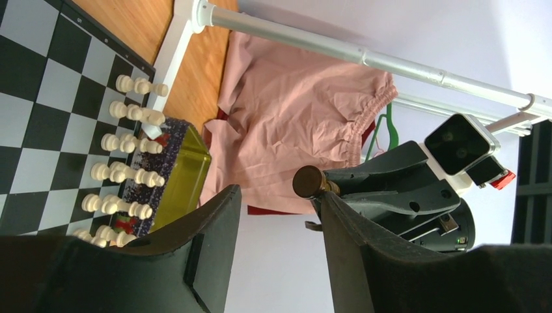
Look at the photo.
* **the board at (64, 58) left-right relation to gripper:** Left
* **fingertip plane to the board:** 0.101 m
